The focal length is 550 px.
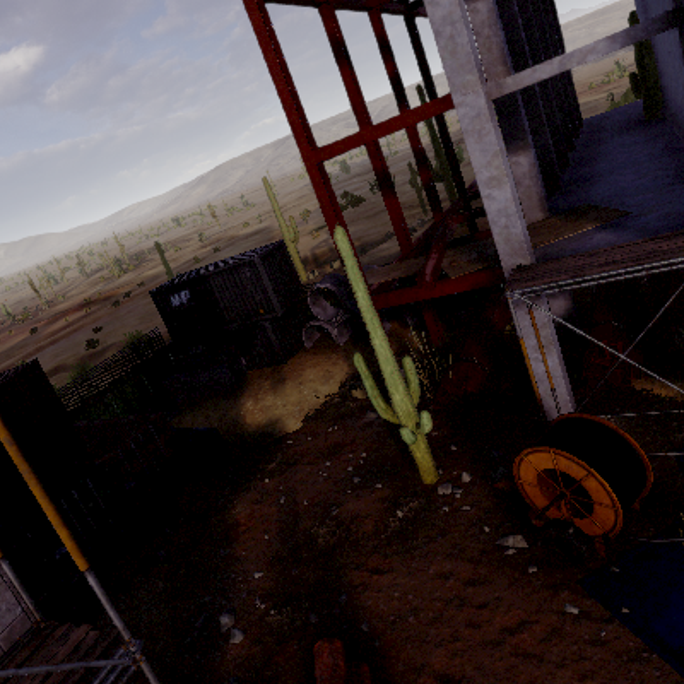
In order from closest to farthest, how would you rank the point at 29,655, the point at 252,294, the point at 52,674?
1. the point at 52,674
2. the point at 29,655
3. the point at 252,294

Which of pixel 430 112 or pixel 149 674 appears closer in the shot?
pixel 149 674

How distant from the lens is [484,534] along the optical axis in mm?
11069

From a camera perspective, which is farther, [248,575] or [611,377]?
[611,377]

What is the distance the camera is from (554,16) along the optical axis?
2984cm

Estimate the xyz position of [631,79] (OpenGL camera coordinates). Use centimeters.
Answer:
(1299, 1191, -2543)

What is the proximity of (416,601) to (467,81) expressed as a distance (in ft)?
32.9

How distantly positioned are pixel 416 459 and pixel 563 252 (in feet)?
19.0

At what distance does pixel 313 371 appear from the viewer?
2129 cm

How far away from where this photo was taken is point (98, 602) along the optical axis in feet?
43.4

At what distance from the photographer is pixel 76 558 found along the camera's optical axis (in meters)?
4.68

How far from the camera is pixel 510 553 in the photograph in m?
10.4

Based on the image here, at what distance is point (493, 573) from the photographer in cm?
1013

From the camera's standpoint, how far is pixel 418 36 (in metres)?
22.3

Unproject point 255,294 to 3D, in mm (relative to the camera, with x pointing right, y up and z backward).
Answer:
(-3627, 1959, -22254)

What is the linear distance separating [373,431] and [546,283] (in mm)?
7320

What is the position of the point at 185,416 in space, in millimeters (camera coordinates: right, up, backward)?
(-6501, -3034, -22167)

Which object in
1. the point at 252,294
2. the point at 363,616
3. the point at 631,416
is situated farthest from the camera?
the point at 252,294

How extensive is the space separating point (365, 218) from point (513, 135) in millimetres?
64827

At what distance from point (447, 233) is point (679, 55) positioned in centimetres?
693

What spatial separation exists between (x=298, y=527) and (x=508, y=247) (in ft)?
26.5

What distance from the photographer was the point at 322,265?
55.1 metres

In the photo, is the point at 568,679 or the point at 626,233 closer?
the point at 568,679
